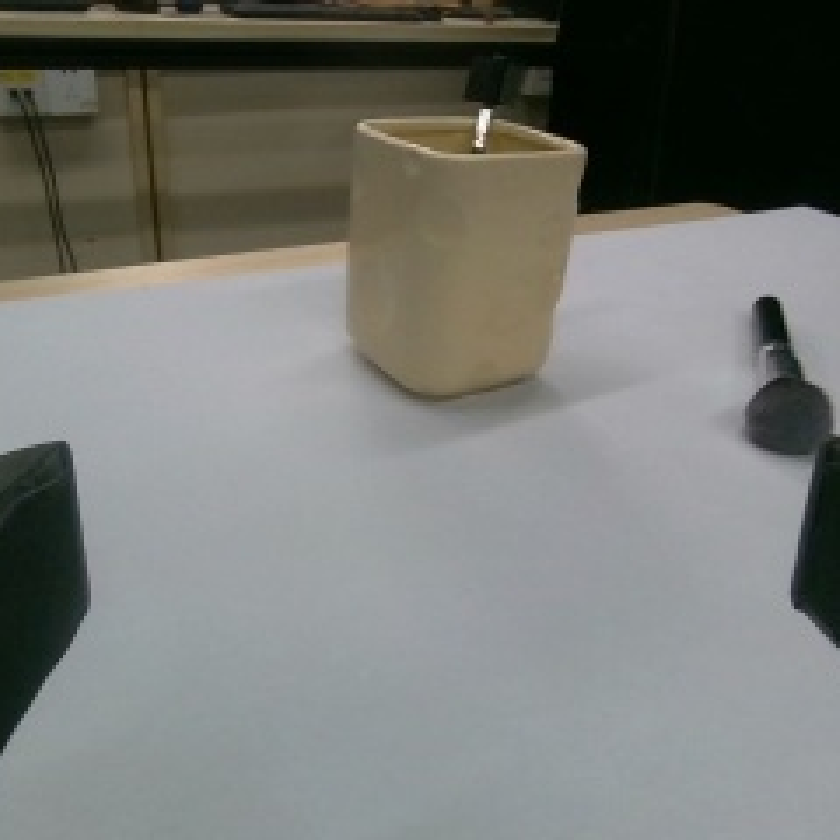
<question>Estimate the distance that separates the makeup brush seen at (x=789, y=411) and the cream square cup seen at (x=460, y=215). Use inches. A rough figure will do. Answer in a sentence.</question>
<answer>The distance separating the makeup brush seen at (x=789, y=411) and the cream square cup seen at (x=460, y=215) is roughly 6 in.</answer>
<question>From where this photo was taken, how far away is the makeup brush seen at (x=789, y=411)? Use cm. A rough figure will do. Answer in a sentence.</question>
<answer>From the viewpoint of this photo, the makeup brush seen at (x=789, y=411) is 32 cm away.</answer>
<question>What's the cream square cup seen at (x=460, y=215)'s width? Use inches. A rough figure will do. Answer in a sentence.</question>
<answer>The width across the cream square cup seen at (x=460, y=215) works out to 4 in.</answer>
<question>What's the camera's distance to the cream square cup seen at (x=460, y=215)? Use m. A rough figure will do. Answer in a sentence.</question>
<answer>The depth of the cream square cup seen at (x=460, y=215) is 0.30 m.</answer>
